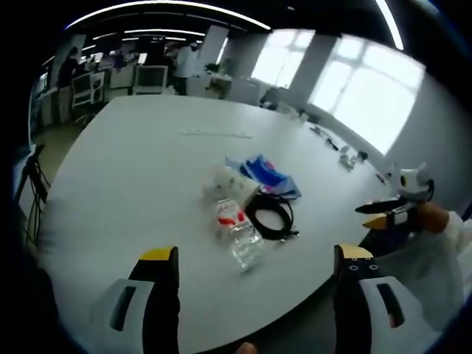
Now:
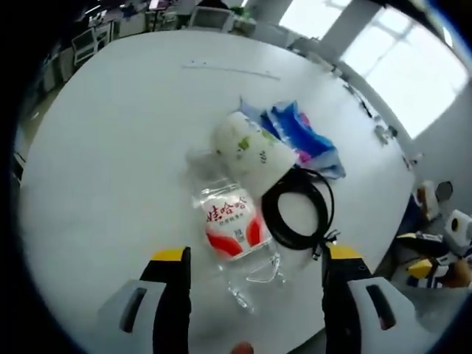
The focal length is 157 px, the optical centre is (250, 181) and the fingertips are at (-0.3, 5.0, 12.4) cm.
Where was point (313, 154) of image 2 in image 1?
[274, 185]
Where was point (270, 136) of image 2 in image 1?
[244, 176]
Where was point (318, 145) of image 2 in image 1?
[277, 179]
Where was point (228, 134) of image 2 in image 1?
[222, 176]
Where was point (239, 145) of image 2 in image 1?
[229, 181]
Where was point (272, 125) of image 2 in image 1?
[247, 172]
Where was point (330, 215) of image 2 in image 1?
[291, 220]
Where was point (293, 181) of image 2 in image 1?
[263, 203]
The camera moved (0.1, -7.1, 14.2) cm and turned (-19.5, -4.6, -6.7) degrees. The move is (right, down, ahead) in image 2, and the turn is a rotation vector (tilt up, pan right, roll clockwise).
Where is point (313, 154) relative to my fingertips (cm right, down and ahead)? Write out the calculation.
Match in image 1: (274, 185)
Lens distortion: too large to triangulate
Depth by eye ≈ 23.0 cm
Right of the camera ≈ 9.9 cm
Down from the camera ≈ -4.3 cm
Offset = (right, down, depth) − fingertips = (9.9, -4.3, 23.0) − (-0.3, 5.0, 12.4) = (10.2, -9.3, 10.6) cm
Between the fingers? no
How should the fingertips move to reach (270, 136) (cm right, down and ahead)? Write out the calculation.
Match in image 1: (244, 176)
Lens distortion: small
Without the rotation = (244, 176) rotated by (19.5, 4.6, 6.7) degrees = (261, 120)
Parallax in y = 120 − 136 = -16 px
Pixels from centre = 120 − 181 = -61 px
Depth = (focal length × move down − pixels from centre × move ahead) ÷ parallax = (157 × (-7.1) − (-61) × 14.2) ÷ (-16) = (-1114.7 − (-866.2)) ÷ (-16) = -248.5 ÷ (-16) = 15.5 cm
Right of the camera ≈ 2.0 cm
Down from the camera ≈ -4.7 cm
Offset = (right, down, depth) − fingertips = (2.0, -4.7, 15.5) − (-0.3, 5.0, 12.4) = (2.3, -9.7, 3.1) cm
Between the fingers? no
